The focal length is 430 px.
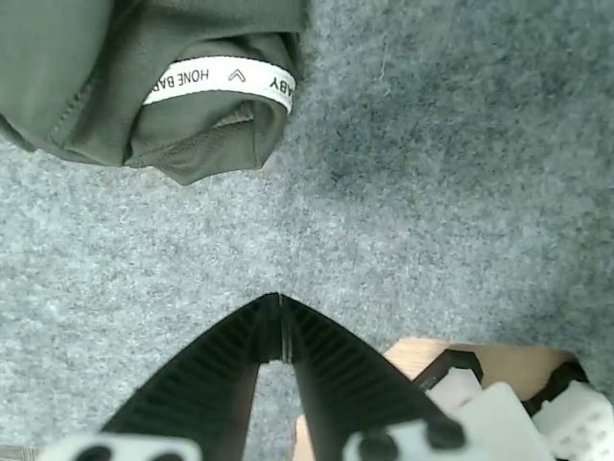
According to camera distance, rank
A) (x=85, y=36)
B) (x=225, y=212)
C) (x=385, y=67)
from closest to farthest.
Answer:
(x=85, y=36) → (x=385, y=67) → (x=225, y=212)

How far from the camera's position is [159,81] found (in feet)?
0.460

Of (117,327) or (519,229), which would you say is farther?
(117,327)

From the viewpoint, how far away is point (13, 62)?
4.57 inches

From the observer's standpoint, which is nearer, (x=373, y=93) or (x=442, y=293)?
(x=373, y=93)

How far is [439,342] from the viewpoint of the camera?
197mm

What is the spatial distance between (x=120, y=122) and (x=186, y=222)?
1.87 inches

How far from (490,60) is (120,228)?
0.152 metres

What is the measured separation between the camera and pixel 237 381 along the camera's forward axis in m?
0.095

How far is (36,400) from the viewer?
0.682ft

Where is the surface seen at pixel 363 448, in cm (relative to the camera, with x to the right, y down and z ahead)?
(1.0, 3.6, 7.3)

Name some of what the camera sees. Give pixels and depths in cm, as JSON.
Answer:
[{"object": "dark green shirt", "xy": [144, 59], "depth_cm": 13.4}]

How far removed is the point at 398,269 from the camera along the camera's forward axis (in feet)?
0.577

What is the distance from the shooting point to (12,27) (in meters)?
0.111

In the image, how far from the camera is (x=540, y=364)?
19.9cm

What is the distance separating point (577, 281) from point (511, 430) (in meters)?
0.069

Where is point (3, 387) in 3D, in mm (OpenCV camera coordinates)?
(-144, 74, 205)

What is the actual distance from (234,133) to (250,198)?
0.026m
